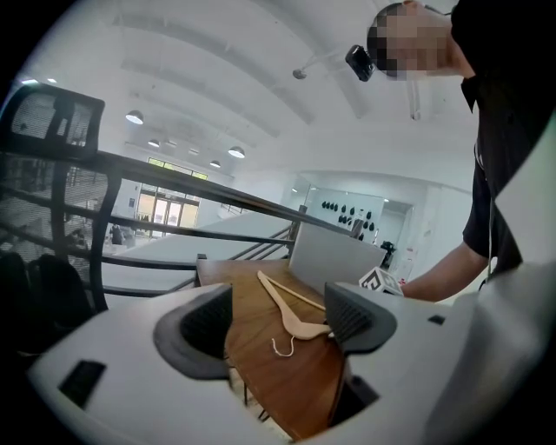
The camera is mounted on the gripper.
The straight-line distance between the surface at (381,177) and the surface at (197,140) is 23 feet.
The container at (334,260) and the surface at (293,145) sit about 13 feet from each other.
The depth of the surface at (381,177) is 7 feet.
